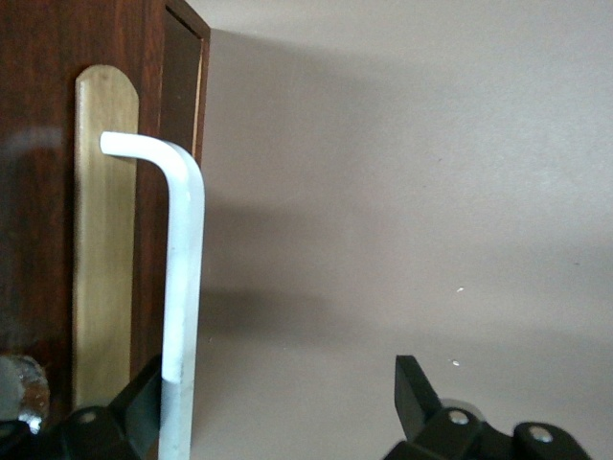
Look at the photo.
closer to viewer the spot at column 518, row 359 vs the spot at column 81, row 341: the spot at column 81, row 341
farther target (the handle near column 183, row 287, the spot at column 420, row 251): the spot at column 420, row 251
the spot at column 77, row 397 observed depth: 0.132 meters
